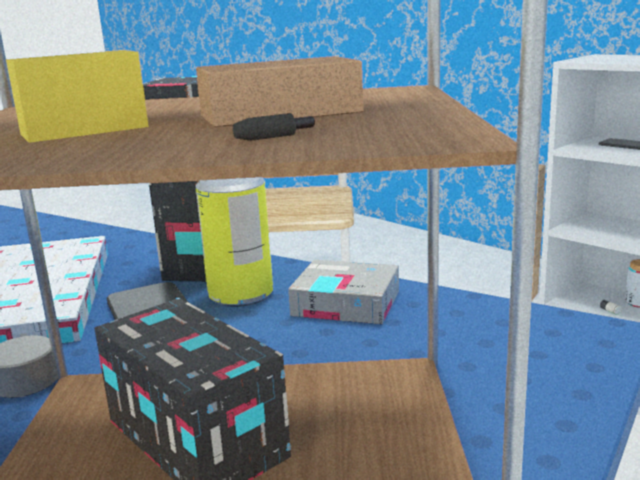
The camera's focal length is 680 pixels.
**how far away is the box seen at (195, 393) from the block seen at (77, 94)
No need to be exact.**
approx. 7 inches

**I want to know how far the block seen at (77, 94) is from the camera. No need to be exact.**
approx. 14 inches

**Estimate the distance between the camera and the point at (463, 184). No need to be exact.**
approx. 122 inches

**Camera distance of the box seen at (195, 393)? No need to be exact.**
approx. 15 inches

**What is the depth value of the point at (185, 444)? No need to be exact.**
approx. 15 inches

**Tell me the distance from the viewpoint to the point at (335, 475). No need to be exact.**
approx. 16 inches

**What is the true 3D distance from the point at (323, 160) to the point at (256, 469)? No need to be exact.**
approx. 9 inches

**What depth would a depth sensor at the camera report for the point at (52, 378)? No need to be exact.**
approx. 21 inches

